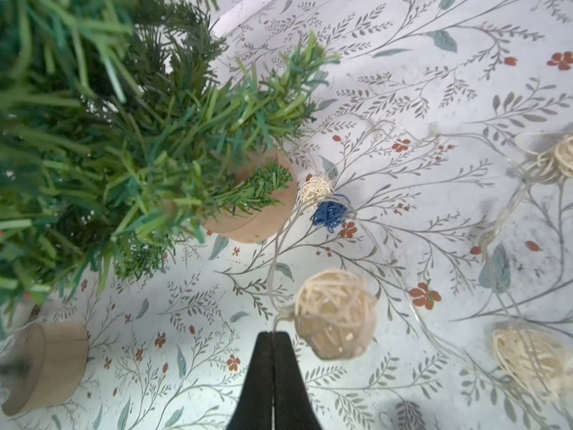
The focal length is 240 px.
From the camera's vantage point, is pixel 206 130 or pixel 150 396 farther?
pixel 150 396

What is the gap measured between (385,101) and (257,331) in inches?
10.03

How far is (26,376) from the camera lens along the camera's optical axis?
27.6 centimetres

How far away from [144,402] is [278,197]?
261mm

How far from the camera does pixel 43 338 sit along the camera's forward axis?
0.29 meters

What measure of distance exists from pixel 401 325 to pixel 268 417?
167 mm

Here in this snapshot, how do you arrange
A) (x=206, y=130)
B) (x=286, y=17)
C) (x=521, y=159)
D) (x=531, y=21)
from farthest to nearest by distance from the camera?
(x=286, y=17) > (x=531, y=21) > (x=521, y=159) > (x=206, y=130)

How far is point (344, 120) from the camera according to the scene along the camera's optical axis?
26.8 centimetres

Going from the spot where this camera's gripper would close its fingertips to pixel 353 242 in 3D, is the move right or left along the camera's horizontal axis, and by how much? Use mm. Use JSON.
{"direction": "right", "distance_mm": 66}

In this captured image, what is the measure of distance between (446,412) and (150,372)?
286 millimetres

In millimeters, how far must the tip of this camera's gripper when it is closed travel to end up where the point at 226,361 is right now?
178

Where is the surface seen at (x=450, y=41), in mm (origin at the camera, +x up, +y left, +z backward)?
(163, -164, -246)

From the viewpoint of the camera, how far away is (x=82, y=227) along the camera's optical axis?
0.11 m

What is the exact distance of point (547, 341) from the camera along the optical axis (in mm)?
163

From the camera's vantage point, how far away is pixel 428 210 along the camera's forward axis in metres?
0.21

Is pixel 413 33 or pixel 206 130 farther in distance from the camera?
pixel 413 33

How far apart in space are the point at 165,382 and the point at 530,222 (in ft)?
1.18

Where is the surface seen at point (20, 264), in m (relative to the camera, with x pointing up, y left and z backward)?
(-0.016, 0.095, -0.080)

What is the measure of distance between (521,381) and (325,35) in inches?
14.50

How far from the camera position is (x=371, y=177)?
0.24 metres

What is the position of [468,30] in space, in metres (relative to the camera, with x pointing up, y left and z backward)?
(0.169, -0.178, -0.242)

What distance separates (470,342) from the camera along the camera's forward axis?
0.578 feet

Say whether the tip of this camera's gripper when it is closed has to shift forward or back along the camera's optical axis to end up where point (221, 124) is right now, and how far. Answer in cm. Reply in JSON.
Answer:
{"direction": "forward", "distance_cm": 2.1}

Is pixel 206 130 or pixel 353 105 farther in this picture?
pixel 353 105

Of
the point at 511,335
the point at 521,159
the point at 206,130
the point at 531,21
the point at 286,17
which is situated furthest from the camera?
the point at 286,17

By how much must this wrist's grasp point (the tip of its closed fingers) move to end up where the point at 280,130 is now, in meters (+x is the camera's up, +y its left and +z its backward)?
(0.089, -0.001, -0.024)

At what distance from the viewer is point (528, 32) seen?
22.0cm
